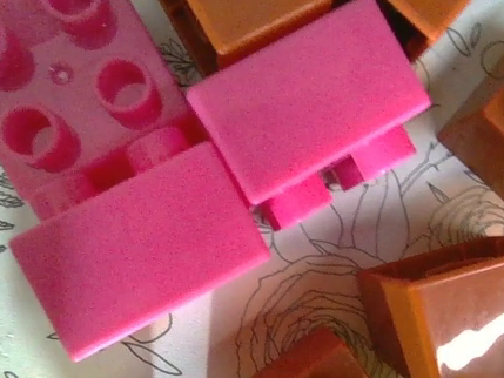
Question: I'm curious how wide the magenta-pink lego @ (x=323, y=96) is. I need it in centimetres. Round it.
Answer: 3

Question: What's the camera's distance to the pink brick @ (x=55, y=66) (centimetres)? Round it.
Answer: 7

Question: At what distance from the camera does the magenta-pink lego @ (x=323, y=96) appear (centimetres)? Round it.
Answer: 7

